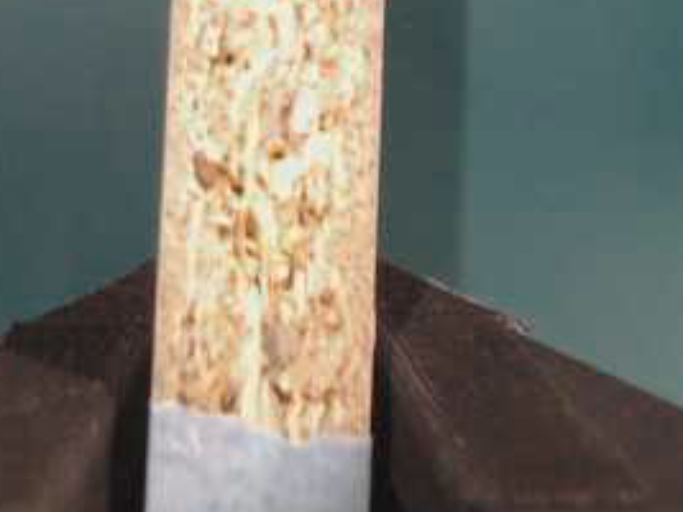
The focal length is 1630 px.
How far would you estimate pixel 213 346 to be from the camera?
0.11 m

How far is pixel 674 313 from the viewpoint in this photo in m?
0.17

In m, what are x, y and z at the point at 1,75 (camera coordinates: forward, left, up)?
(0.164, 0.035, 0.018)

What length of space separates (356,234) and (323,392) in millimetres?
11

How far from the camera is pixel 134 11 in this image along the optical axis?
166 mm

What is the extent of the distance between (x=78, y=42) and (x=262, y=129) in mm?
60

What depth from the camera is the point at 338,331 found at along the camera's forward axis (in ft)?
0.37

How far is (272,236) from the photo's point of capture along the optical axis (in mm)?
112

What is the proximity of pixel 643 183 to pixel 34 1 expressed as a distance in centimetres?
6.6

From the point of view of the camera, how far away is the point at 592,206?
172 millimetres

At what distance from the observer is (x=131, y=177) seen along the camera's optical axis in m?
0.17

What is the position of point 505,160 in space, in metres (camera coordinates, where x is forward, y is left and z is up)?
(0.171, -0.017, 0.010)

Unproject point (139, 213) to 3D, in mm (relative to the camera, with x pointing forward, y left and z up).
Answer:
(166, 21, 4)

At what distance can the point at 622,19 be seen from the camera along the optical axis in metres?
0.17

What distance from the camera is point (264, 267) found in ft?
0.37

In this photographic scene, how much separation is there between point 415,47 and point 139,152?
3.1 centimetres
